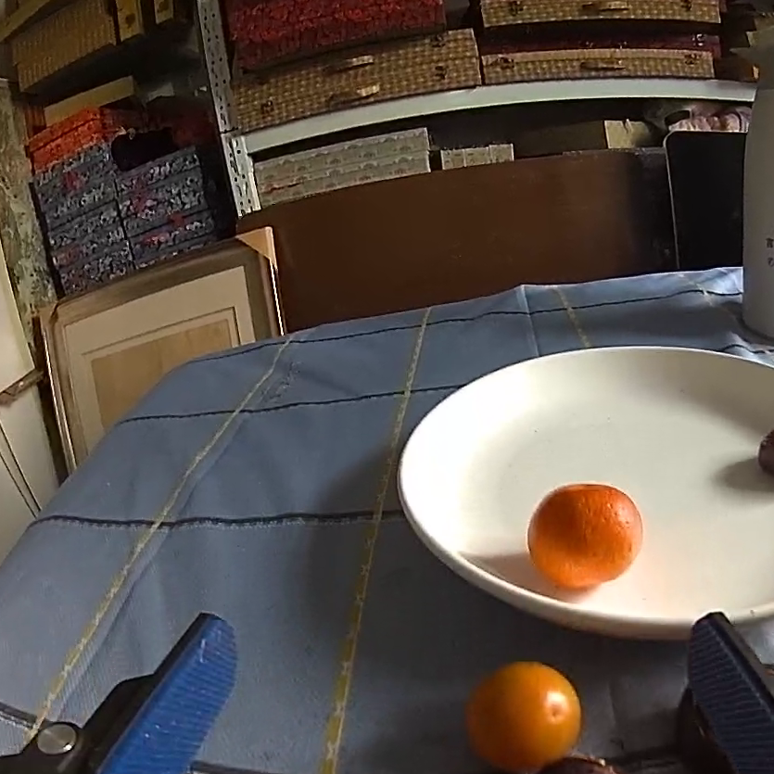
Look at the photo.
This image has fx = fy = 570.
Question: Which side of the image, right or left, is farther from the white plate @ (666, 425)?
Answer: left

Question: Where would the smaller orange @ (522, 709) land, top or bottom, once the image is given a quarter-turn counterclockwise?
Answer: top

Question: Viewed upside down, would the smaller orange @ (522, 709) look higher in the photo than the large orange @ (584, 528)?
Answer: yes

